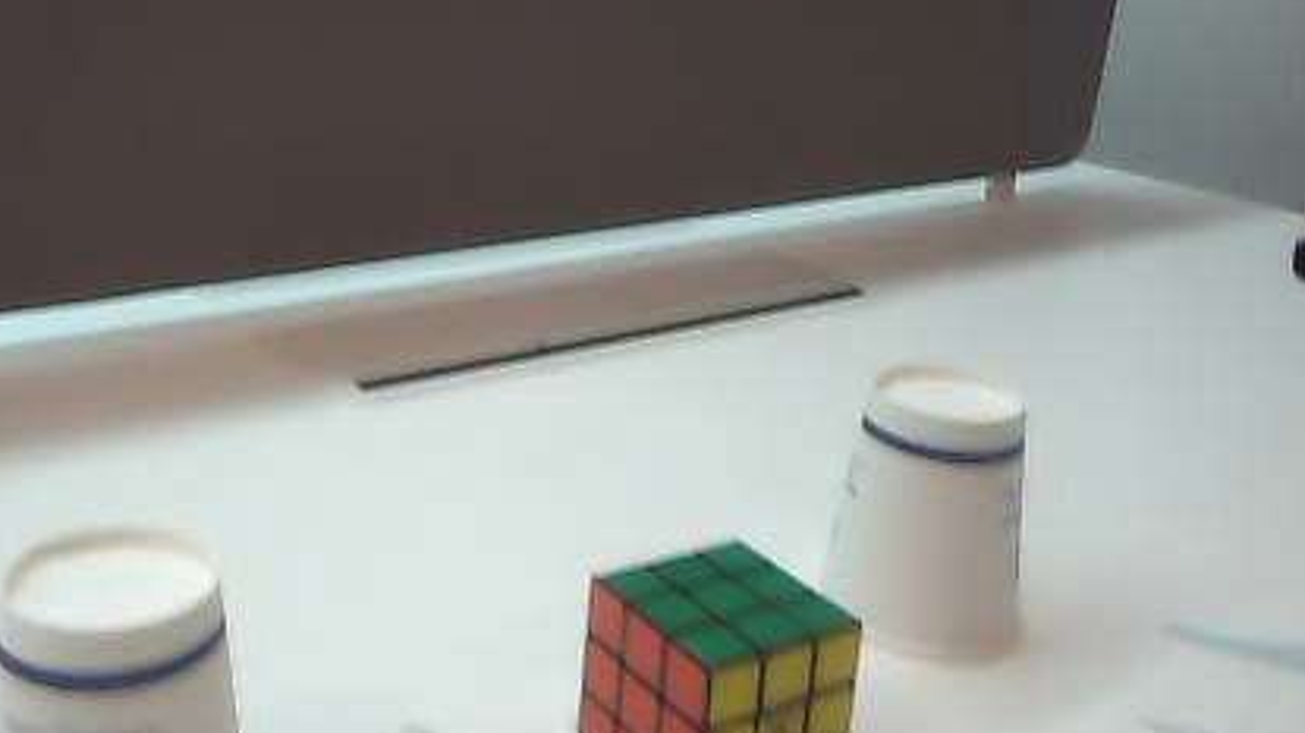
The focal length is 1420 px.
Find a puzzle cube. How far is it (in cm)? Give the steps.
Pixel: (721, 665)
Edges: (582, 683), (851, 706)
Span in pixels = sqrt((851 - 582)^2 + (706 - 683)^2) = 270 px
Real span ≈ 7.8 cm
Depth = focal length * real span / span in pixels = 1420 * 7.8 / 270 = 41.0 cm
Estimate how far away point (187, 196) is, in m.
0.75
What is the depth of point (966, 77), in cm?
108.6
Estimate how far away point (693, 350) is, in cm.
78.4
